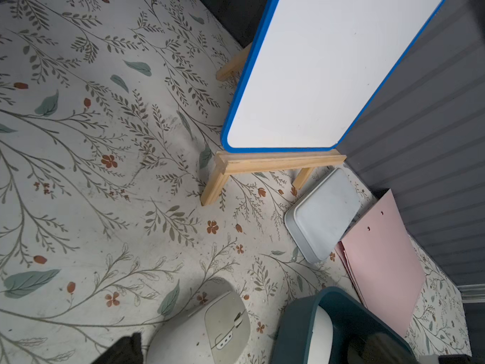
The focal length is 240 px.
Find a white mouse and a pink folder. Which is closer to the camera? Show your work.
White mouse: at (197, 346), depth ≈ 20.6 cm
Pink folder: at (374, 250), depth ≈ 48.3 cm
Depths: 20.6 < 48.3
Closer to the camera: white mouse
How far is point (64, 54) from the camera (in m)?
0.251
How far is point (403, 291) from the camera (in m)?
0.519
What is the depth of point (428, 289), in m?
0.613
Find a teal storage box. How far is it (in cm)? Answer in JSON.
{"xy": [353, 319], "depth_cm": 34.0}
